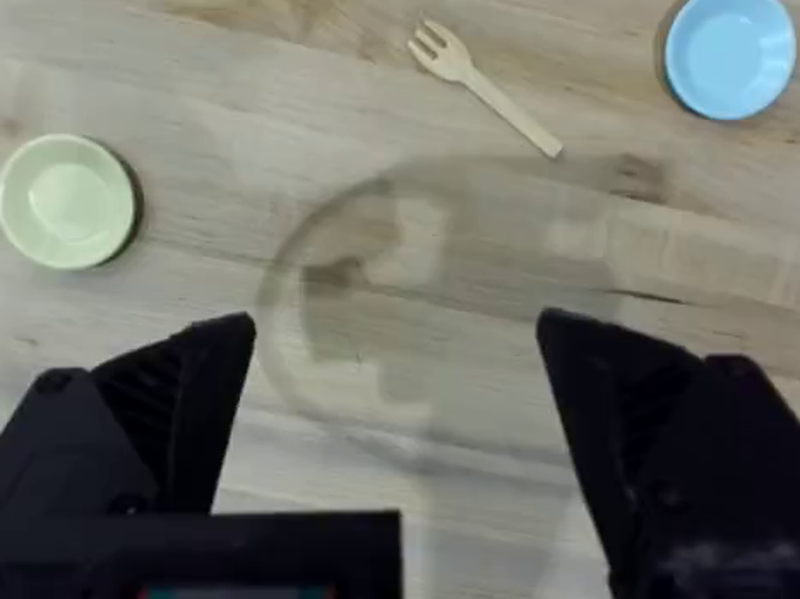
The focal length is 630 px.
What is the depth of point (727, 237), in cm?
40.2
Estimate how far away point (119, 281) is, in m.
0.388
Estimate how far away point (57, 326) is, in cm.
38.9
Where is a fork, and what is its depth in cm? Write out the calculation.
Position in the image: (482, 86)
Edge pixels: (416, 28), (538, 150)
Size in the image = √((538 - 416)² + (150 - 28)²) = 173 px
True size ≈ 10.5 cm
Depth = focal length × true size / size in the image = 630 × 10.5 / 173 = 38.2 cm
